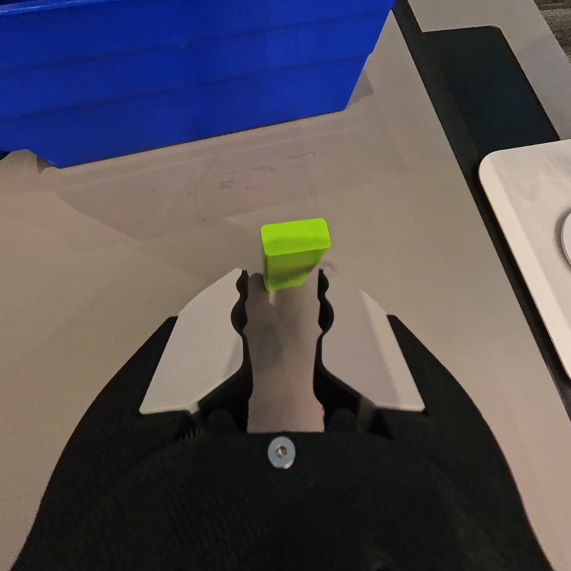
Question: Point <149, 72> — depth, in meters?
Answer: About 0.150m.

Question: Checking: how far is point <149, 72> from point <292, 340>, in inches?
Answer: It comes to 7.9in.

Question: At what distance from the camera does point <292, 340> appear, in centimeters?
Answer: It's about 18.3cm away.

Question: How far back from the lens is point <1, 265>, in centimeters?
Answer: Approximately 18.2cm.

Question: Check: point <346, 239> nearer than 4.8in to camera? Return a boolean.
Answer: false

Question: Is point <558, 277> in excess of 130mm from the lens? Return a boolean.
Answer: true

